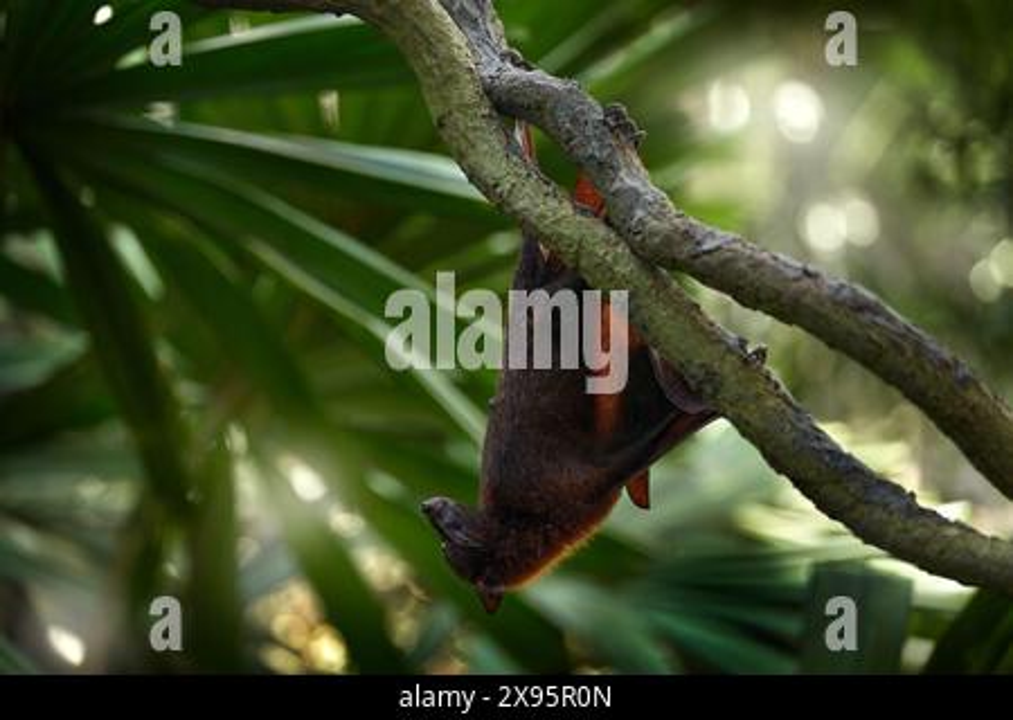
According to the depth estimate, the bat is 1.31 m from the camera.
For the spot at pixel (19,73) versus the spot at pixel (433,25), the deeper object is the spot at pixel (19,73).
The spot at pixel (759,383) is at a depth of 1.25 m.
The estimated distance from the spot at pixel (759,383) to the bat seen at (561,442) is 0.12 m.
